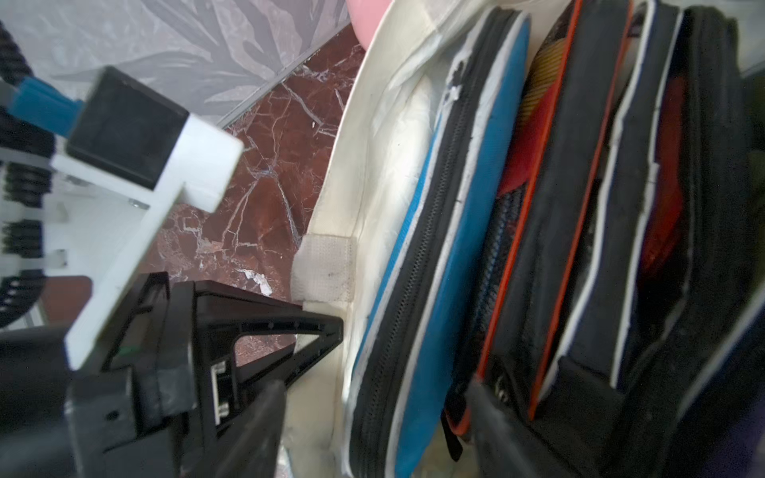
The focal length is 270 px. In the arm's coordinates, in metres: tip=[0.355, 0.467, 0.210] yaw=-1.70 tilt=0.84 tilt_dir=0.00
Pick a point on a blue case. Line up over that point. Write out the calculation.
Blue case: at (455, 249)
Going straight down, the gripper lands at: (380, 389)
Gap right in the picture ≈ 0.034 m
Gap up in the picture ≈ 0.052 m
Picture right, in the arm's axes = (cos(yaw), sin(yaw)) = (cos(-1.70), sin(-1.70)) = (-0.129, -0.992)
Picture up, in the arm's axes = (-sin(yaw), cos(yaw)) = (0.992, -0.129)
Move = gap right · picture right + gap up · picture up = 0.034 · (-0.129, -0.992) + 0.052 · (0.992, -0.129) = (0.047, -0.040) m
New position = tip + move = (0.355, 0.467) + (0.047, -0.040) = (0.402, 0.427) m
Length of the move = √(0.047² + (-0.040)²) = 0.062 m
Lined up before the move (within 0.02 m)? 0.062 ≥ 0.02, so no
